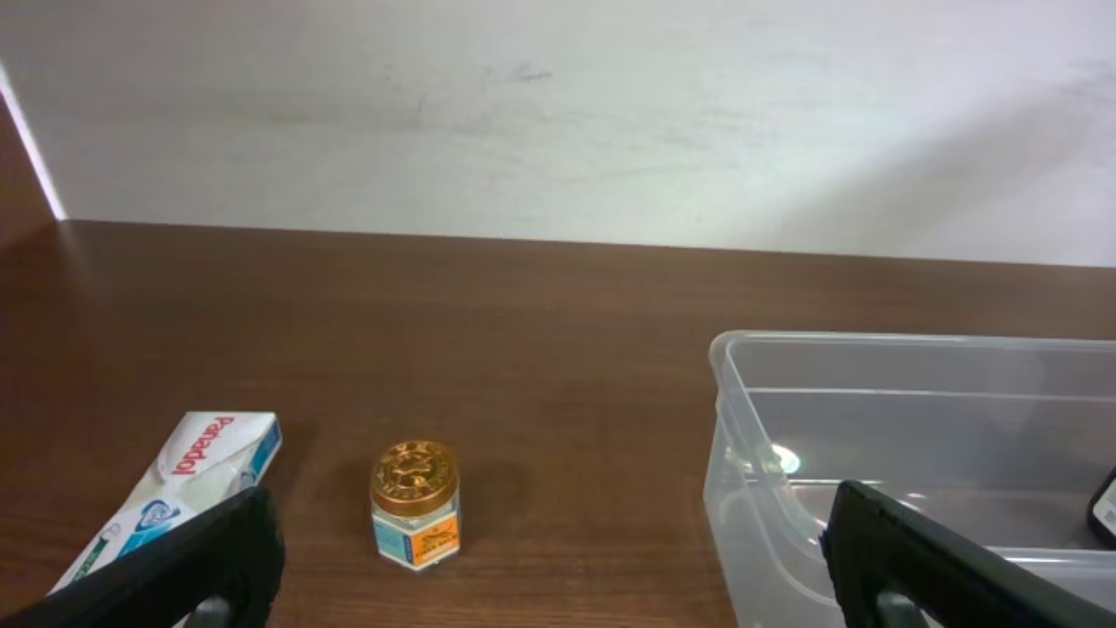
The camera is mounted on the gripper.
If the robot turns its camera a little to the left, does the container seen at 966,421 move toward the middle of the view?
no
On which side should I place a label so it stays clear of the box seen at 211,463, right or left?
right
